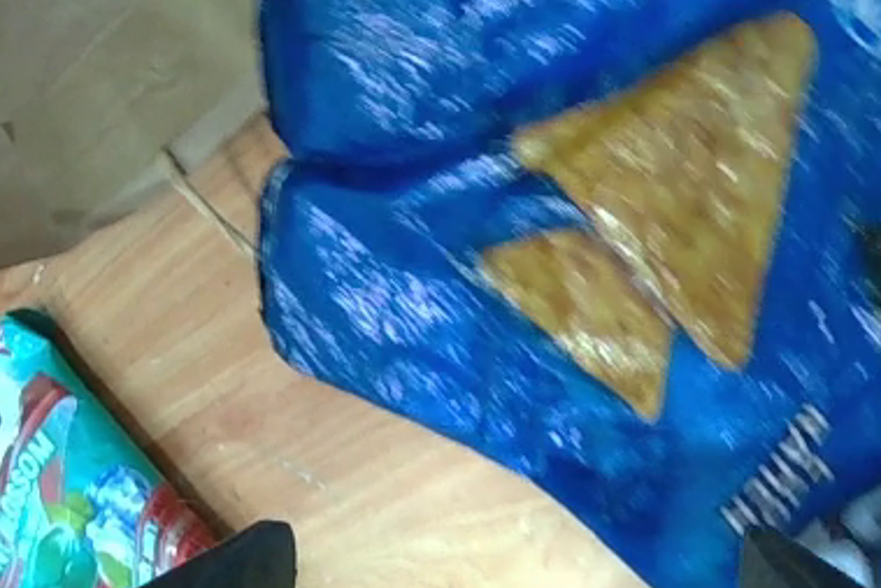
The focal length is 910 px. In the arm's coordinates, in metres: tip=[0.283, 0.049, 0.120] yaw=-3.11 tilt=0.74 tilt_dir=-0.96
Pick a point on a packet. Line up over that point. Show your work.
Packet: at (54, 517)
Spot straight below the gripper: (684, 424)
Gap right in the picture ≈ -0.246 m
Gap up in the picture ≈ -0.066 m
Picture right, in the arm's axes = (cos(yaw), sin(yaw)) = (cos(-3.11), sin(-3.11)) = (-1.000, -0.032)
Picture up, in the arm's axes = (-sin(yaw), cos(yaw)) = (0.032, -1.000)
Move = gap right × picture right + gap up × picture up = -0.246 × (-1.000, -0.032) + (-0.066) × (0.032, -1.000) = (0.244, 0.074) m
New position = tip + move = (0.283, 0.049) + (0.244, 0.074) = (0.527, 0.123) m
Distance to move = √(0.244² + 0.074²) = 0.255 m
Lined up to begin with (within 0.02 m)? 0.255 ≥ 0.02, so no
